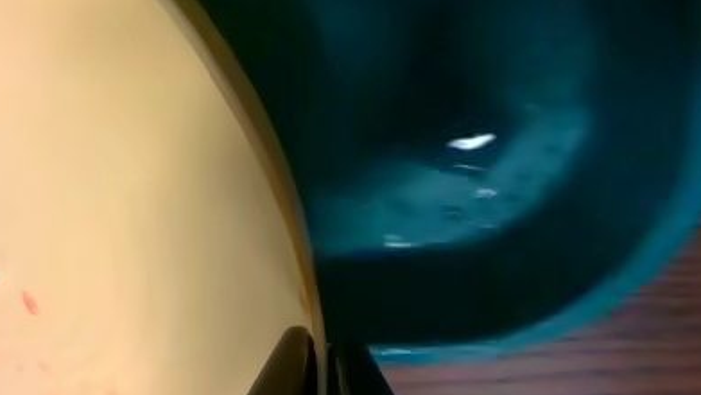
Tell me how far into the scene the point at (424, 232) sits, measured from the camera. [metres]
Around 0.117 m.
Depth reading at the point at (122, 114) in metres?
Around 0.104 m.
Give me the range from the camera to the point at (588, 264). [metres]
Around 0.114 m.
Need to know the nearer one: the point at (493, 381) or the point at (624, 26).
The point at (624, 26).
Taking depth into account, what's the distance between the point at (122, 114) and the point at (588, 264) in metres?
Around 0.092 m.
the depth at the point at (445, 295) in metres?
Around 0.124 m.
What is the depth value of the point at (450, 298) in metres?
Around 0.124 m.
